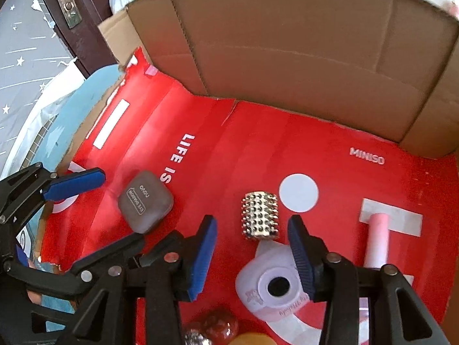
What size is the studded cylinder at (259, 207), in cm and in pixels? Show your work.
Real size ≈ 3.2 cm
Edge pixels: (259, 191), (260, 239)
Apparent size = √((260 - 259)² + (239 - 191)²) = 48 px
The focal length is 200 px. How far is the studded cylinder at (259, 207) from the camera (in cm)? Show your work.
Depth = focal length · real size / apparent size = 200 · 3.2 / 48 = 13.3 cm
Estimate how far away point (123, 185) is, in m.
0.166
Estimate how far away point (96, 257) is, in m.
0.076
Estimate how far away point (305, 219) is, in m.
0.144
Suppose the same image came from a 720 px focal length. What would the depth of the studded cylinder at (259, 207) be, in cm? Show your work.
Depth = focal length · real size / apparent size = 720 · 3.2 / 48 = 48.0 cm
